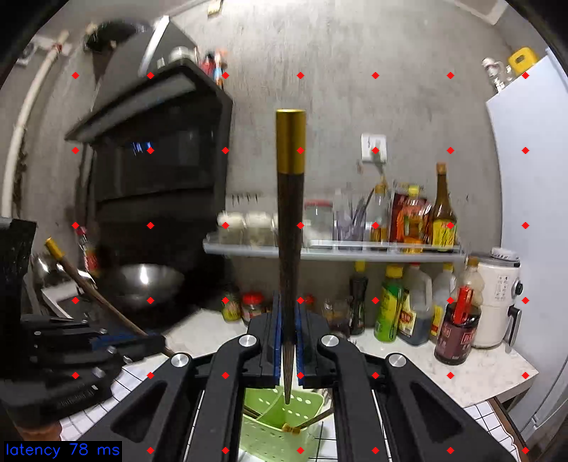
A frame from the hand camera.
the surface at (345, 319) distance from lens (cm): 64.4
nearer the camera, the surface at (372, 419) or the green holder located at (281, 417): surface at (372, 419)
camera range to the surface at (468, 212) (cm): 57.7
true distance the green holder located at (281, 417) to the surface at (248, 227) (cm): 51.3
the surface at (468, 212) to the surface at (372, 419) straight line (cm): 84.2
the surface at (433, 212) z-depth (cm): 53.6
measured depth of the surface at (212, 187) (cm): 71.3
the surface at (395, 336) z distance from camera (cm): 60.1
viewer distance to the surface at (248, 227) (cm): 64.9
